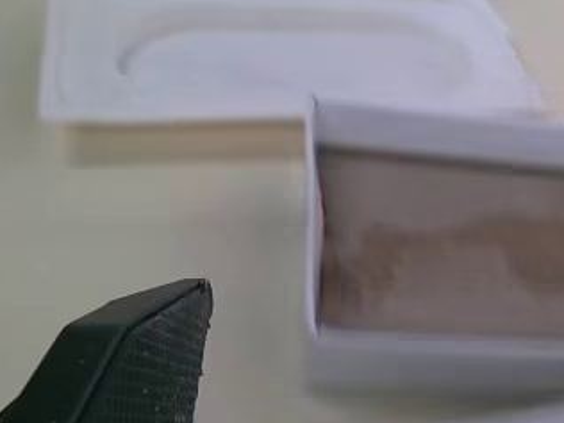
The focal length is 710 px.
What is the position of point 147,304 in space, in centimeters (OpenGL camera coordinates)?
(-1.6, -1.1, -8.6)

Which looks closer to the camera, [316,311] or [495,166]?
[316,311]

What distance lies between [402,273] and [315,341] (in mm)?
44

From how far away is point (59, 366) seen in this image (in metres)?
0.07

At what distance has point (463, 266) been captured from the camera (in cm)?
20.4

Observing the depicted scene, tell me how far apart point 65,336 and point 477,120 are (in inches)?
7.57

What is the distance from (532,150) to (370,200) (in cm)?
6.7

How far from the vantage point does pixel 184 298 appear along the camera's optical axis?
93 millimetres

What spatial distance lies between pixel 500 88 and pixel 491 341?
129mm

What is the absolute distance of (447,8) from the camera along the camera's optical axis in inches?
12.53

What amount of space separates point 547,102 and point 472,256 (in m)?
0.10

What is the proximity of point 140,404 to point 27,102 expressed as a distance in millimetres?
189

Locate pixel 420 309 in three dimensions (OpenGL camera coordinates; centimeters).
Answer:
(3.8, -2.7, -19.0)

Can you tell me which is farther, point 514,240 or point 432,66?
point 432,66

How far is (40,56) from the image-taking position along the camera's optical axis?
26.2 centimetres

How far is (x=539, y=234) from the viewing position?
21.7 centimetres

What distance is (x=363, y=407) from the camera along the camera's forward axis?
0.556 feet

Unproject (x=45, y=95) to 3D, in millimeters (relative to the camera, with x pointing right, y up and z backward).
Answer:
(-76, 37, -245)

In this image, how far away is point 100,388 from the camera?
69 millimetres

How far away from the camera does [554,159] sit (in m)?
0.24
